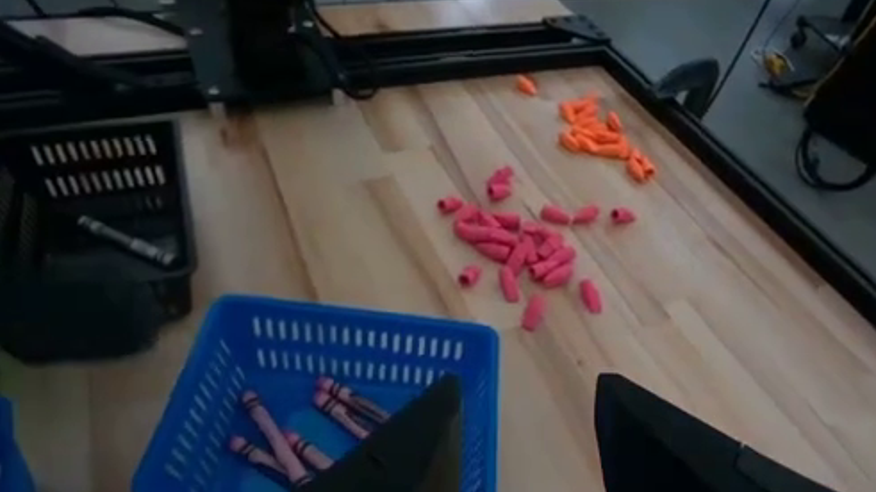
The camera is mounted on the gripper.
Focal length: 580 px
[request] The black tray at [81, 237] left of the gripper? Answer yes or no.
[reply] Yes.
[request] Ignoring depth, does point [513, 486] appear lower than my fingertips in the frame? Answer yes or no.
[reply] Yes.
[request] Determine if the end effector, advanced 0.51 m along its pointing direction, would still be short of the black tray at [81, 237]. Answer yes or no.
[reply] No.
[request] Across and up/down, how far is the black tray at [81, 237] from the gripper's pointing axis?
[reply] Left: 0.282 m; down: 0.047 m.
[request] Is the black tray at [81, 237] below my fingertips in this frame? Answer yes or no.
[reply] No.
